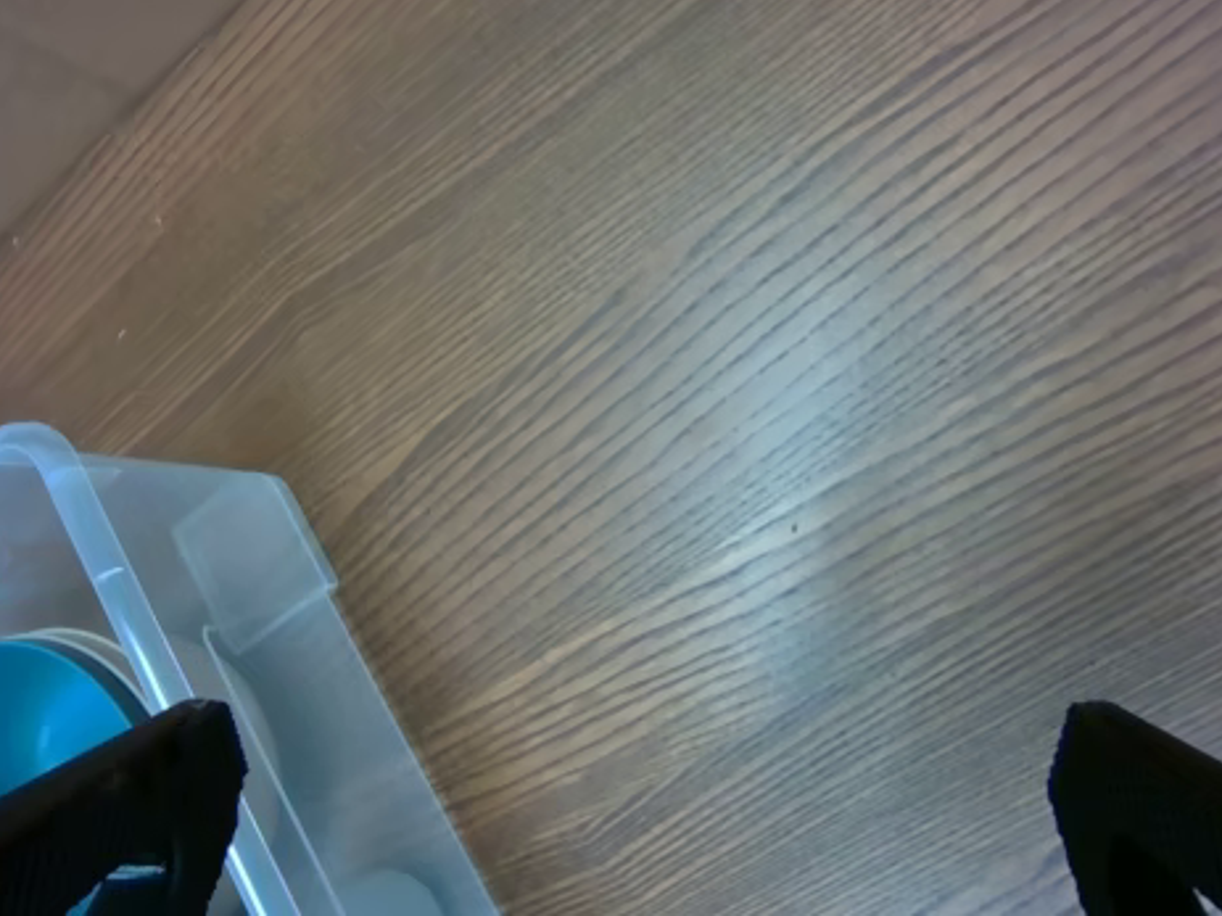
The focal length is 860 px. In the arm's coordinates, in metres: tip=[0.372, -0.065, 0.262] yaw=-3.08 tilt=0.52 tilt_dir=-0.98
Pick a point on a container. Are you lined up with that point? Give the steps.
Container: at (133, 550)
Going straight down, the gripper lands at: (820, 530)
Offset right in the image: about -0.237 m
Offset up in the image: about -0.004 m
Image right, in the arm's axes = (cos(yaw), sin(yaw)) = (cos(-3.08), sin(-3.08)) = (-0.998, -0.062)
Image up, in the arm's axes = (-sin(yaw), cos(yaw)) = (0.062, -0.998)
Move = offset right * image right + offset up * image up = -0.237 * (-0.998, -0.062) + (-0.004) * (0.062, -0.998) = (0.236, 0.019) m
New position = tip + move = (0.372, -0.065) + (0.236, 0.019) = (0.608, -0.046) m
Distance to move = sqrt(0.236^2 + 0.019^2) = 0.237 m
Lined up (within 0.02 m)? 0.237 >= 0.02, so no
